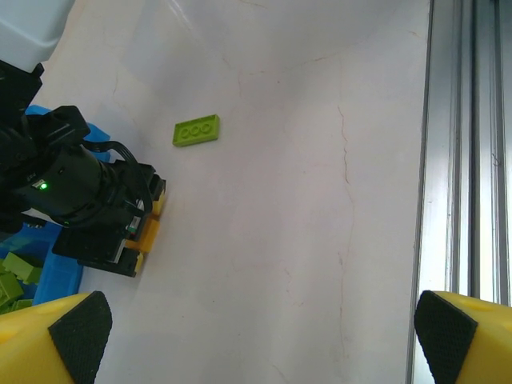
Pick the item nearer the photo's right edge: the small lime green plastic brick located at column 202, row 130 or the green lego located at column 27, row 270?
the small lime green plastic brick
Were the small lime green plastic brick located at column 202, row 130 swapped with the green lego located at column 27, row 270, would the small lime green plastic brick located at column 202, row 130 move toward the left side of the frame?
yes
